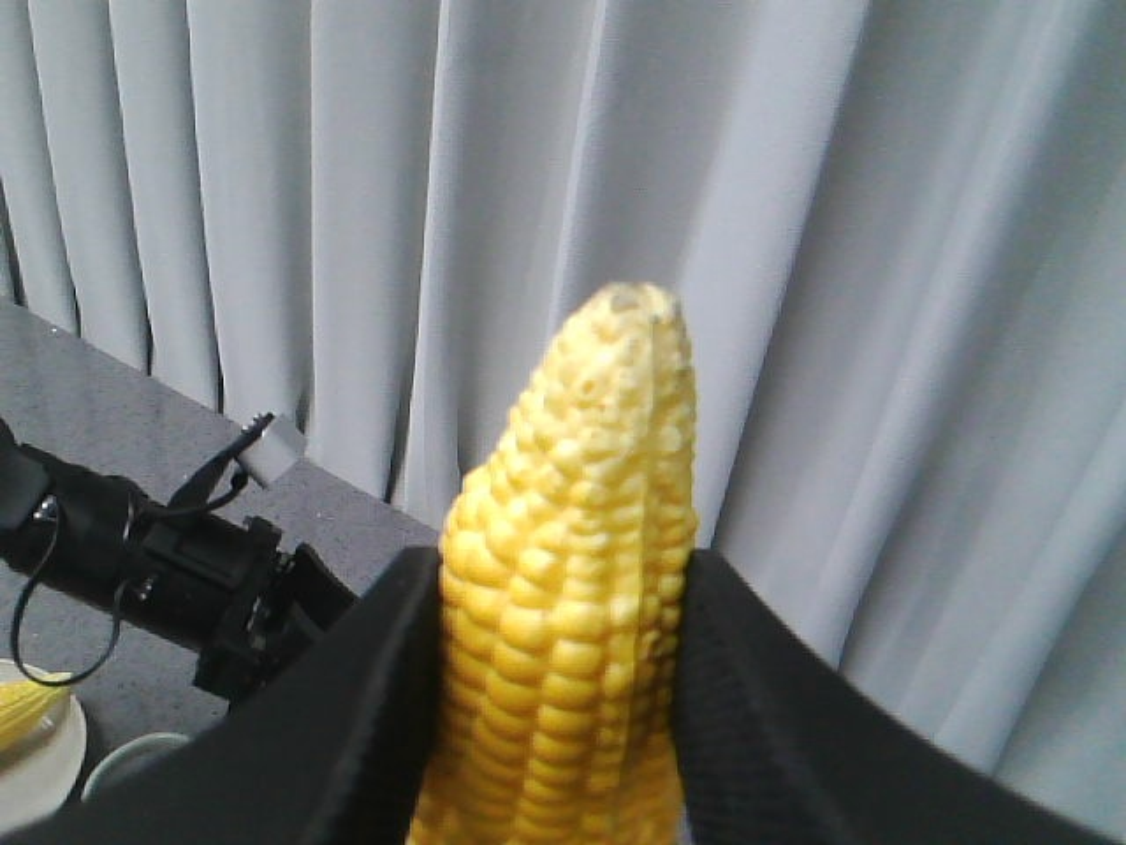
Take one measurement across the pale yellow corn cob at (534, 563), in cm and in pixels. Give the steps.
Physical span: about 2.9 cm
Edge pixels: (444, 559), (681, 572)
Span in the image = sqrt((681 - 444)^2 + (572 - 559)^2) = 237 px
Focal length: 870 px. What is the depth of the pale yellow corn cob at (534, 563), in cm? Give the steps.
Distance from the camera = focal length * physical span / span in the image = 870 * 2.9 / 237 = 10.6 cm
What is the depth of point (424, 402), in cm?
79.3
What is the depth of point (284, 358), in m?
0.905
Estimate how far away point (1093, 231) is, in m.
0.499
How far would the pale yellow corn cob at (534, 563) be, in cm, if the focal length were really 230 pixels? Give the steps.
Distance from the camera = focal length * physical span / span in the image = 230 * 2.9 / 237 = 2.8 cm
